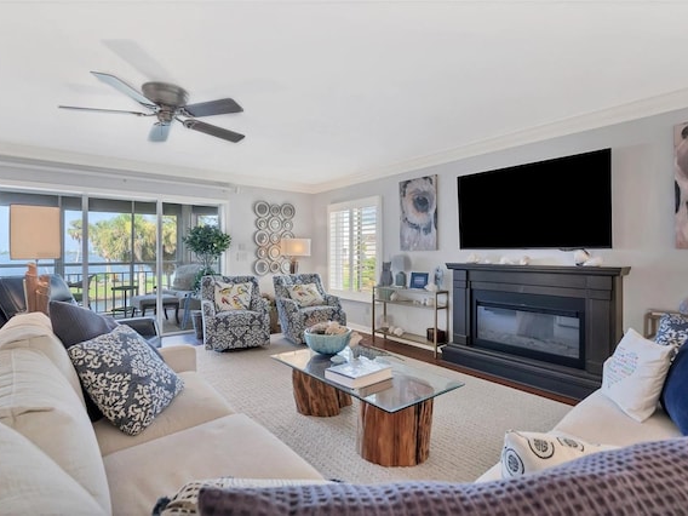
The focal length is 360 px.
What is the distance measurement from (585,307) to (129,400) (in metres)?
3.40

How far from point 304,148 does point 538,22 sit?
108 inches

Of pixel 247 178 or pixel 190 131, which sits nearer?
pixel 190 131

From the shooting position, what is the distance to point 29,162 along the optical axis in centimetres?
423

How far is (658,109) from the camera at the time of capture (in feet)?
9.29

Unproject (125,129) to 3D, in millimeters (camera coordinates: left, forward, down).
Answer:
(2096, 3527, -1237)

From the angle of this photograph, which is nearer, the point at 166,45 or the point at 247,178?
the point at 166,45

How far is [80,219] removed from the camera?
15.6ft

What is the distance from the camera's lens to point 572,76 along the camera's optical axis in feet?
8.21

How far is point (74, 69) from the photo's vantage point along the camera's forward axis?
2410 mm

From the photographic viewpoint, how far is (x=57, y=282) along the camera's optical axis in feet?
11.9

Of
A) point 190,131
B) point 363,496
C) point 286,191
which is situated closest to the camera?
point 363,496

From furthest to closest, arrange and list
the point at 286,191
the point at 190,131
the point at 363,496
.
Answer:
the point at 286,191 > the point at 190,131 > the point at 363,496

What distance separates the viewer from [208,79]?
2.56 meters

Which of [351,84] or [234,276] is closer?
[351,84]

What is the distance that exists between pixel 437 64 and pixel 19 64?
267 cm

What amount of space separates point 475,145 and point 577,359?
7.81ft

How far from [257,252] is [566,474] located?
5788 mm

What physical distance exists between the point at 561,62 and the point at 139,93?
2693 mm

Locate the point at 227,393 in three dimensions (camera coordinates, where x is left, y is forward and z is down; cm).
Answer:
(101, 317, 117)

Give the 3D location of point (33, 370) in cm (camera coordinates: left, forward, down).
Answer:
(98, 116, 35)

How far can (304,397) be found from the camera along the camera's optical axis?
8.88 ft

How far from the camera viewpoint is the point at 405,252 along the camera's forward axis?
16.2ft
